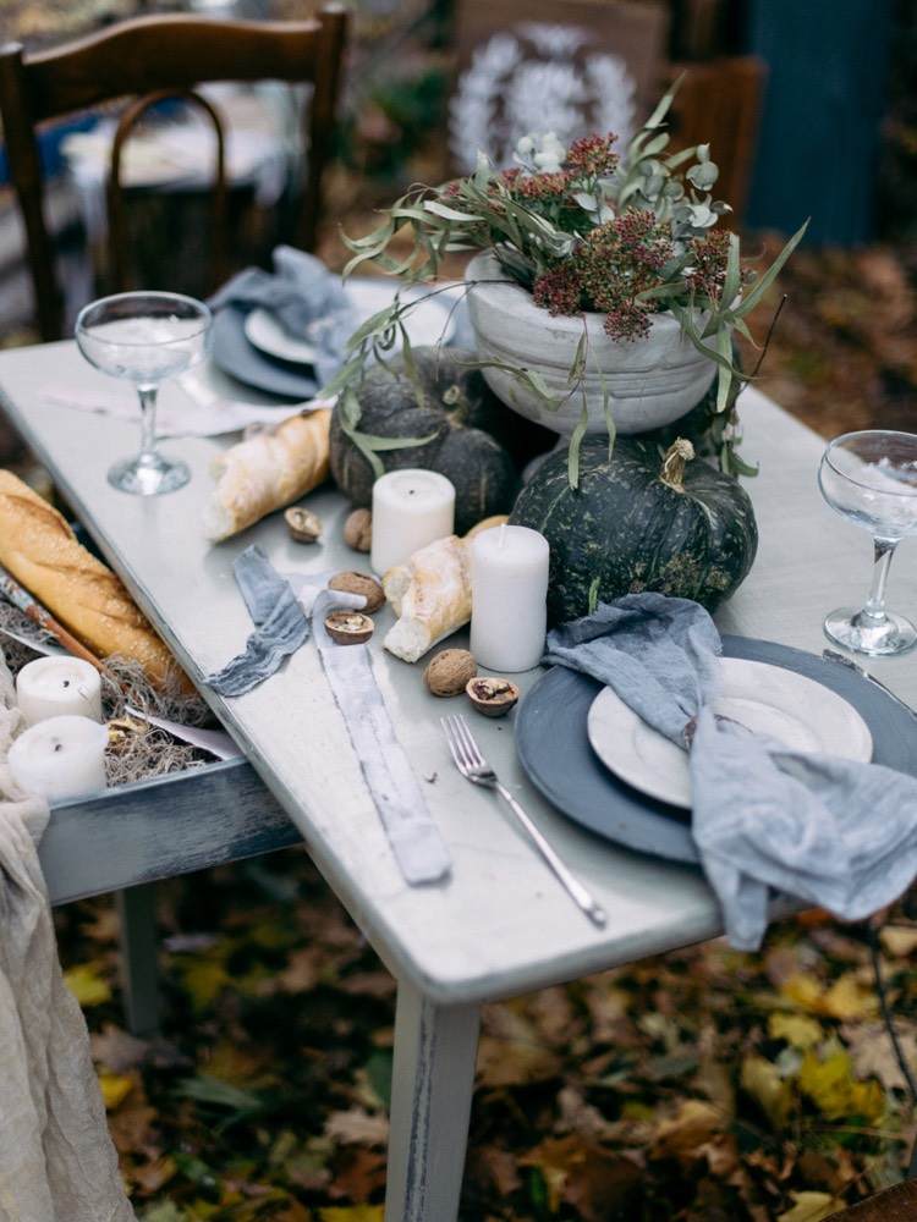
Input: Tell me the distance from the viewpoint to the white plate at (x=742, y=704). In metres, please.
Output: 1.503 m
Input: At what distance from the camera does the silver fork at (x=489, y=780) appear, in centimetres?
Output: 144.3 cm
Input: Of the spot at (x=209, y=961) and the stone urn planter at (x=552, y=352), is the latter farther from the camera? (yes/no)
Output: no
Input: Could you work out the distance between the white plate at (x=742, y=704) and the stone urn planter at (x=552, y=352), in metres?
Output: 0.328 m
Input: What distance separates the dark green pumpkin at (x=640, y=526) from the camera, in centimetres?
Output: 156.5 cm
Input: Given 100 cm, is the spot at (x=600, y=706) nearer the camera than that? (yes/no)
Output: no
